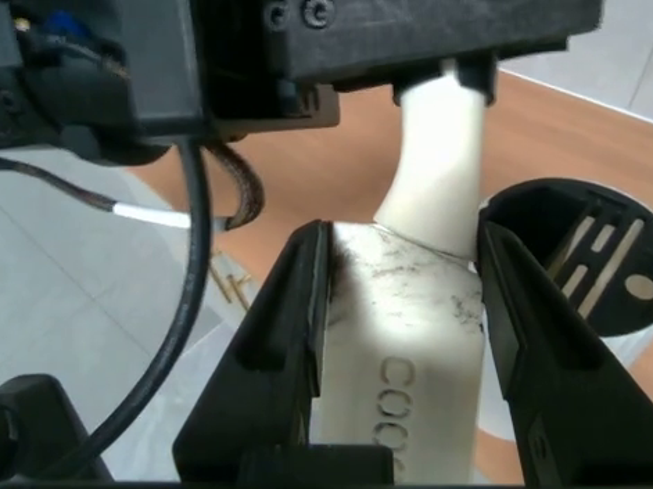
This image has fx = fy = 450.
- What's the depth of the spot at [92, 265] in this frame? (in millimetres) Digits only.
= 1092
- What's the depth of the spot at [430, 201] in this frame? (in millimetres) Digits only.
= 141
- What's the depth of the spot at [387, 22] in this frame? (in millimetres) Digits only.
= 124
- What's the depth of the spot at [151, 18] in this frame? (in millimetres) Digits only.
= 124
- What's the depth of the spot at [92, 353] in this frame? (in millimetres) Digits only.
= 1212
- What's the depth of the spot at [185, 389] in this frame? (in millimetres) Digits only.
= 1474
